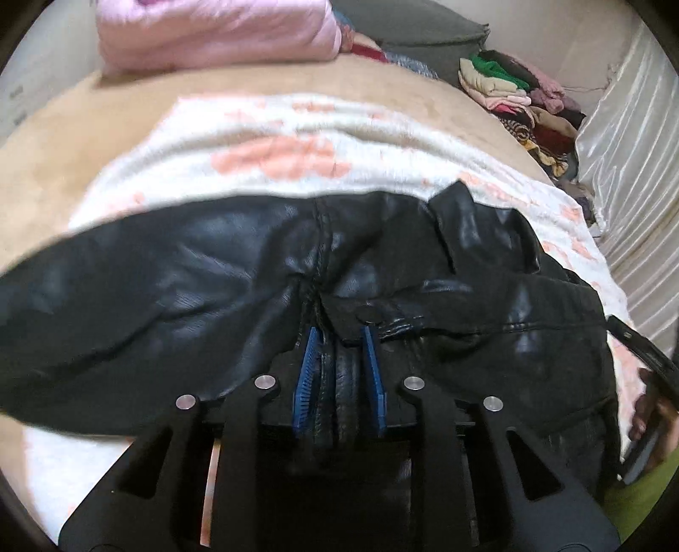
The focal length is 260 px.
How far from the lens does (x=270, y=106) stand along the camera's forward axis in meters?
0.335

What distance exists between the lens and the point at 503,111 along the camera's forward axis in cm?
108.0

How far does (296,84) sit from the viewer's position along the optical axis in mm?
472

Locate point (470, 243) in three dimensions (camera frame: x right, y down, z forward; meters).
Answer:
(0.129, -0.027, 0.233)

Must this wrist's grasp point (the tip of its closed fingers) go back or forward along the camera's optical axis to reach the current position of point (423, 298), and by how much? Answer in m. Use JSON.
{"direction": "forward", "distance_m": 0.033}

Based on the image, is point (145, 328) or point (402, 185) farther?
point (402, 185)

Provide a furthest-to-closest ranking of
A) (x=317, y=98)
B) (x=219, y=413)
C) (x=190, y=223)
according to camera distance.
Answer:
(x=317, y=98)
(x=190, y=223)
(x=219, y=413)

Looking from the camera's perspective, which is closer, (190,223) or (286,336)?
(286,336)

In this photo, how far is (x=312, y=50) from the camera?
2.027 feet

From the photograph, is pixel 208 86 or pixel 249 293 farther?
pixel 208 86

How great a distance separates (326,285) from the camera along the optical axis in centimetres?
16.1

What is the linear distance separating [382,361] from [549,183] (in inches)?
37.30

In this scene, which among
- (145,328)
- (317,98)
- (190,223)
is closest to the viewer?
(145,328)

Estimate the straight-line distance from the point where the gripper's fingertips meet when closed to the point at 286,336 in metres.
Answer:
0.028

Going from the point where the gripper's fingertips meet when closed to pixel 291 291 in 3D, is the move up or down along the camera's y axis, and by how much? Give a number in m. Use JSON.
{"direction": "up", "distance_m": 0.024}

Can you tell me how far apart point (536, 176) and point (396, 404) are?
872 mm

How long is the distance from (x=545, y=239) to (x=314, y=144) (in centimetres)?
41.0

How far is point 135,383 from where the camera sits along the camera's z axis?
0.315ft

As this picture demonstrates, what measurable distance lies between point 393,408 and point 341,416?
0.044 metres

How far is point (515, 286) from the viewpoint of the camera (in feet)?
0.662

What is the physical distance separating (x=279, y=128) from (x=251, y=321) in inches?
9.60

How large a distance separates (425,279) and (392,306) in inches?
2.55

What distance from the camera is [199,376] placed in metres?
0.107

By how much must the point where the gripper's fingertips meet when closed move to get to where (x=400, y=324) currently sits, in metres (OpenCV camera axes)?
(0.035, -0.005, 0.012)

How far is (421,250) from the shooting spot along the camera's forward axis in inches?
8.65

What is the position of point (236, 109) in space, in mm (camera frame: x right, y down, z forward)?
(-153, -241, 315)

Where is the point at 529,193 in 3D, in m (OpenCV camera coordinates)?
(0.440, -0.179, 0.466)
